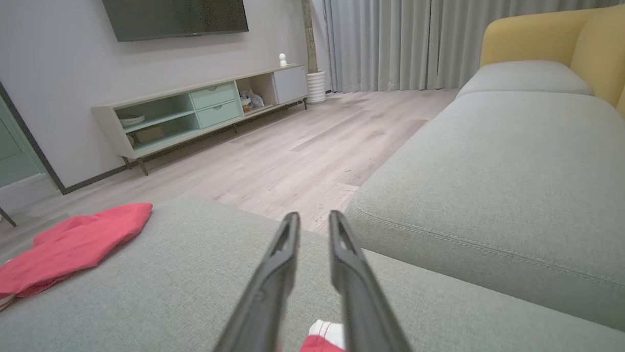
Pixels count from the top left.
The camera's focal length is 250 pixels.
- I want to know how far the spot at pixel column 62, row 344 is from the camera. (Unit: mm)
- 243 mm
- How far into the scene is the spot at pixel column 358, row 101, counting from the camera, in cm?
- 309.3 cm
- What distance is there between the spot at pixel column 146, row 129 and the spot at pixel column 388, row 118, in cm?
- 197.9 cm
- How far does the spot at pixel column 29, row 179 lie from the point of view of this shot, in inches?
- 84.0 in
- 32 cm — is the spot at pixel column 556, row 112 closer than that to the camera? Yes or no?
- no
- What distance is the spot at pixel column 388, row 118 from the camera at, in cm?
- 226.3 cm
